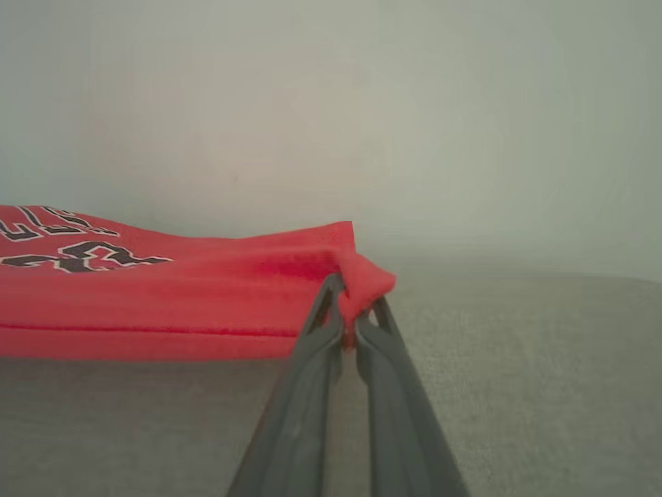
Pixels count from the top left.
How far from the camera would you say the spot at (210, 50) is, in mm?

Approximately 328mm.

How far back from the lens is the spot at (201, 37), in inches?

Approximately 12.7in.

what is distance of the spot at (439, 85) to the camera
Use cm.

Depth: 30.2cm.

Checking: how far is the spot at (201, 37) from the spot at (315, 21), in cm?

I get 11.2cm.

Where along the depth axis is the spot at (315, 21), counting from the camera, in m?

Its depth is about 0.295m.

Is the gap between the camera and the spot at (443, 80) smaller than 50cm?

Yes.

